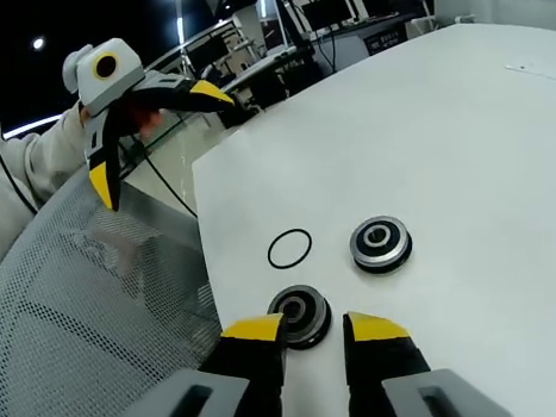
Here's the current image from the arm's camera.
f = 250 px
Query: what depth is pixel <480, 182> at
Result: 159 millimetres
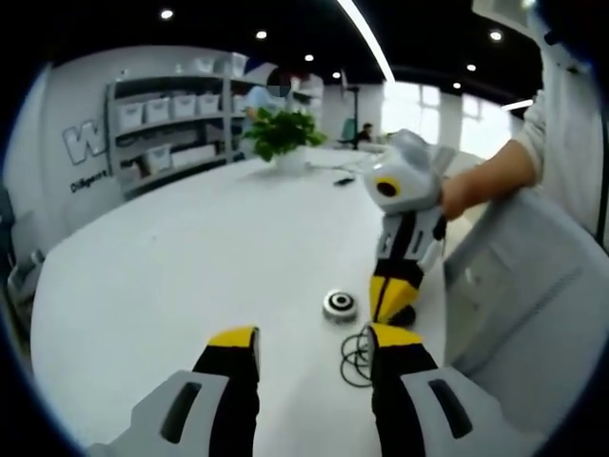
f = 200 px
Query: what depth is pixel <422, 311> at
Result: 220 millimetres
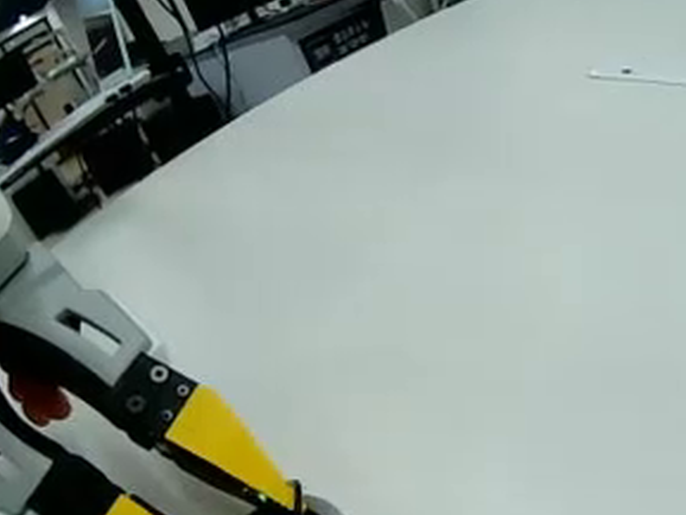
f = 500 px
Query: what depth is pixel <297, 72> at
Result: 1978 millimetres
